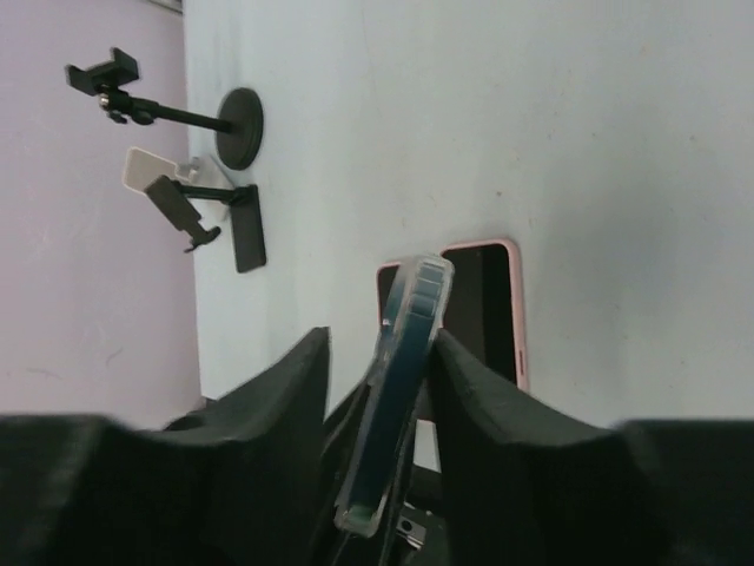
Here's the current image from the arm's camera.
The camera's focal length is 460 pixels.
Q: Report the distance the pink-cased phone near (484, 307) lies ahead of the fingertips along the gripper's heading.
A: Roughly 14.7 cm.
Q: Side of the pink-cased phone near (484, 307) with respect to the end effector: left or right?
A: Right.
